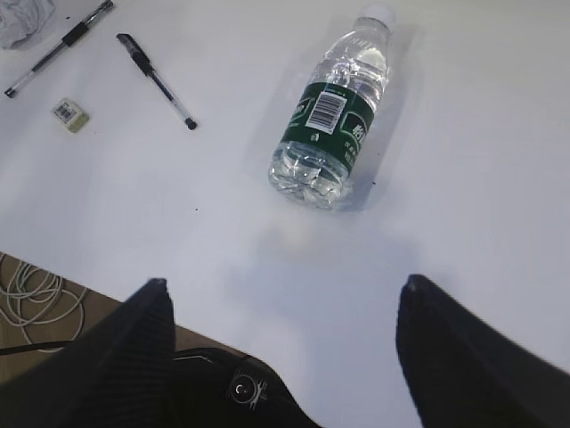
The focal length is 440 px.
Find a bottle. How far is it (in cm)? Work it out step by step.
Location: (334, 117)
Edge pixels: (306, 89), (373, 115)
Apparent span = sqrt((373 - 306)**2 + (115 - 89)**2) = 72 px
Real span ~ 5.6 cm
Distance from the camera = focal length * real span / apparent span = 440 * 5.6 / 72 = 34.2 cm
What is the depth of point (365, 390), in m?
0.304
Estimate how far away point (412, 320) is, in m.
0.106
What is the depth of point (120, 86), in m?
0.452
